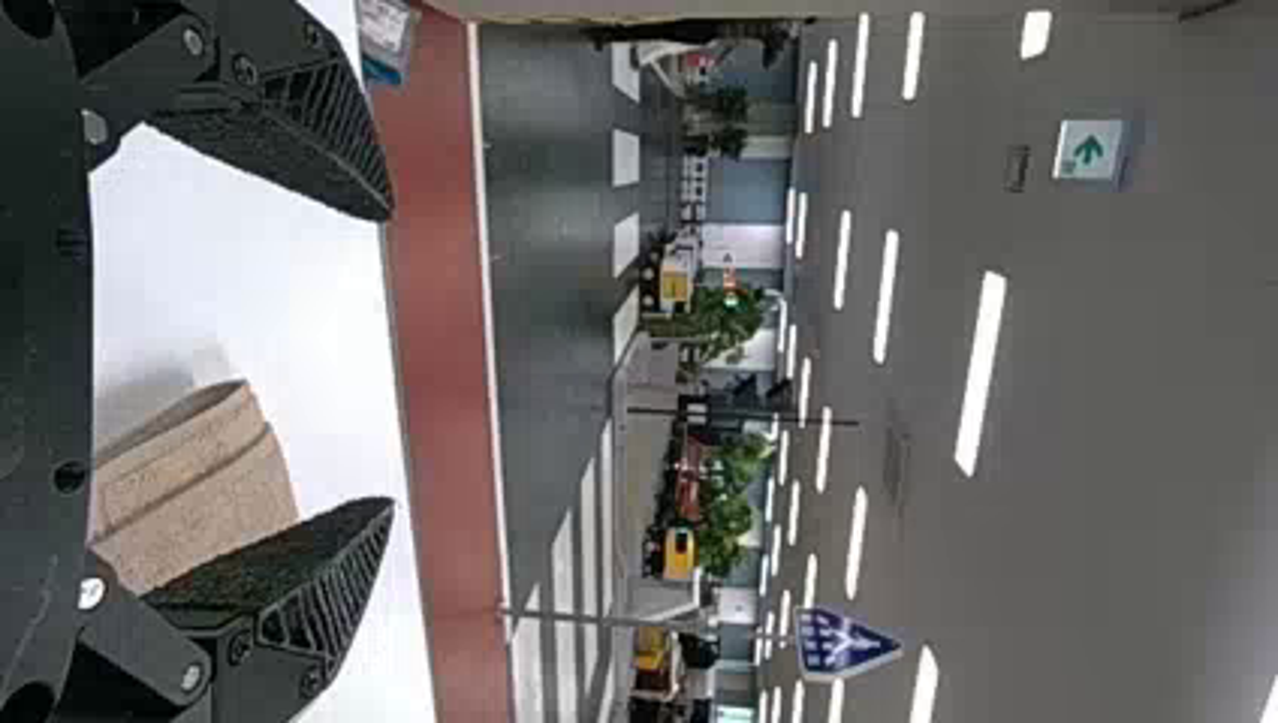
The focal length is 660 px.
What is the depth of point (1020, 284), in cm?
353.9
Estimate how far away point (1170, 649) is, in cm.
225.4
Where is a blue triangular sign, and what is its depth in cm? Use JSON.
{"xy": [845, 649], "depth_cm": 309.6}
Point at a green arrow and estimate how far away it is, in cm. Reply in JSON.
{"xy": [1089, 152], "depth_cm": 259.2}
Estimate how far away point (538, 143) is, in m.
3.882
